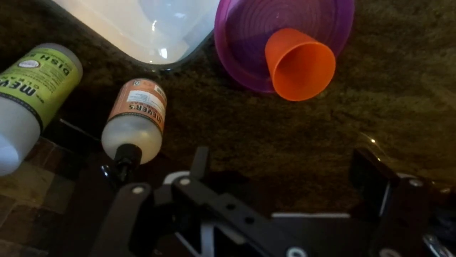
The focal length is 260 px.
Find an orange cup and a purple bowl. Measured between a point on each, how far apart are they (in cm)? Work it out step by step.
Orange cup: pixel (300, 58), depth: about 36.4 cm
Purple bowl: pixel (249, 19), depth: about 35.2 cm
Offset in the image plane: about 8.7 cm
Depth offset = 36.4 - 35.2 = 1.2 cm
Straight-line distance = sqrt(offset in the image plane^2 + depth offset^2) = sqrt(8.7^2 + 1.2^2) = 8.8 cm
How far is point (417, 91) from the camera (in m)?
0.468
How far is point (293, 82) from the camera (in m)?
0.351
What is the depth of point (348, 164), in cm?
56.4
